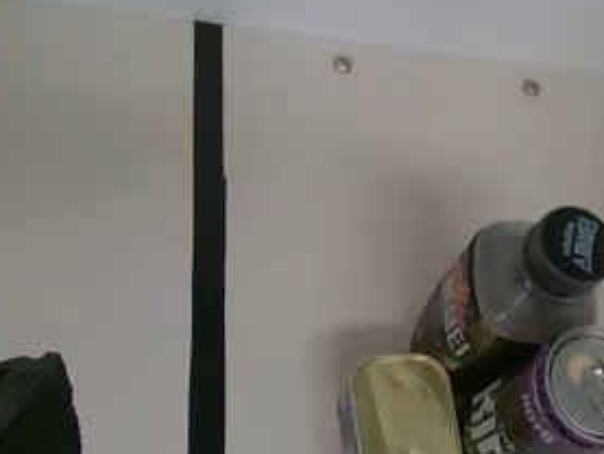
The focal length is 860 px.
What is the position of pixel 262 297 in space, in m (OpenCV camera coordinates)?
(-0.022, 0.042, 0.514)

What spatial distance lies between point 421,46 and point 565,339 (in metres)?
0.302

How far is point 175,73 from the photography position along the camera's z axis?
570mm

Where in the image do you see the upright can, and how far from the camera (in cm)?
[581, 400], 35.8 cm

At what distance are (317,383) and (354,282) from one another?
6.9 cm

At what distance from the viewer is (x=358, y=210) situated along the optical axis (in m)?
0.551

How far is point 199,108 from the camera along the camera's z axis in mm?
562

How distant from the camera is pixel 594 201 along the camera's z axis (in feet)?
1.932

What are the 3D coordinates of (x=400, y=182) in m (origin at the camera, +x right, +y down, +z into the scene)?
(0.065, -0.029, 0.566)

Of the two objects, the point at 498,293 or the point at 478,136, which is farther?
the point at 478,136

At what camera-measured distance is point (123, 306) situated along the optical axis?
0.497m

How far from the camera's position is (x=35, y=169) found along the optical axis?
0.525 metres

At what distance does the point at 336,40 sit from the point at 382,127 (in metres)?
0.072

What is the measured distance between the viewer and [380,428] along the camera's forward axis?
1.445 ft

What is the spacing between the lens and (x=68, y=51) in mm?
563

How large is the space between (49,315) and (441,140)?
27.3 centimetres

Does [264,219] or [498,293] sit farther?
[264,219]
